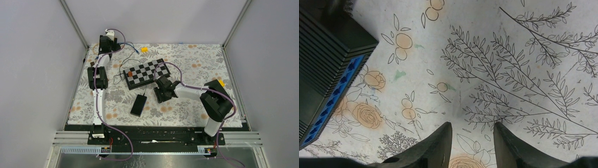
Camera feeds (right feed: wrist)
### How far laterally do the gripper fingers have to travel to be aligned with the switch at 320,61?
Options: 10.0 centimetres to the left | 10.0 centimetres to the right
10.0 centimetres to the left

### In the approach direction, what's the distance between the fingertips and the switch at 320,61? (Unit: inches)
0.6 inches

